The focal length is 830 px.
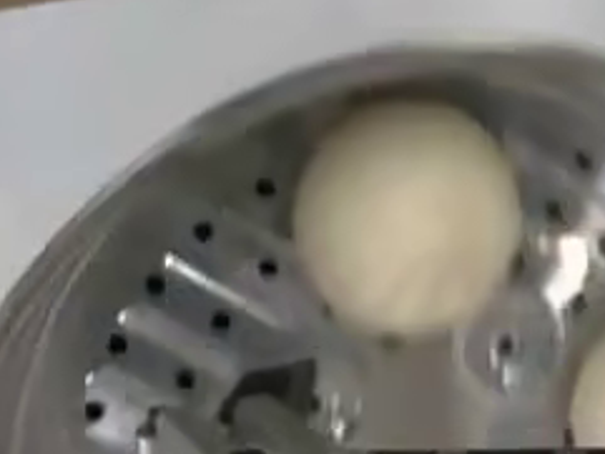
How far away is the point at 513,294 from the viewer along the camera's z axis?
29.3 centimetres

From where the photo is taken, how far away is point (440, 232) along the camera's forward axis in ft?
0.797

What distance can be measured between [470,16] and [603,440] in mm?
245

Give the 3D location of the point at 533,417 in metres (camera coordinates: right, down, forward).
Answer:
(0.085, 0.070, 0.299)

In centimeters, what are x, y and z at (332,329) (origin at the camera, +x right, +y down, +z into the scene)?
(1.2, 3.5, 29.1)

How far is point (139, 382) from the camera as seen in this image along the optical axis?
0.953ft

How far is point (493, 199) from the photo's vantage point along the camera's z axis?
249 millimetres

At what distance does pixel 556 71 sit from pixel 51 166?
284mm

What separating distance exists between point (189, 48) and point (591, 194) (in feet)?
0.733

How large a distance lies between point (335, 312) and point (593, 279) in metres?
0.096

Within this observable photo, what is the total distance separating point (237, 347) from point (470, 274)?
8.6cm

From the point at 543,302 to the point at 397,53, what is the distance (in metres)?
0.127

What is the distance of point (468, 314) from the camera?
266 mm

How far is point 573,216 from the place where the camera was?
0.292 meters

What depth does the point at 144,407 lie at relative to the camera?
0.292 m

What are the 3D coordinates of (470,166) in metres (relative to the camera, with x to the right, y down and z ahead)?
(0.051, -0.018, 0.247)

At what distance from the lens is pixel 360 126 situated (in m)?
0.262

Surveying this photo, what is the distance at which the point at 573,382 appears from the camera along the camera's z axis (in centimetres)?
29.8
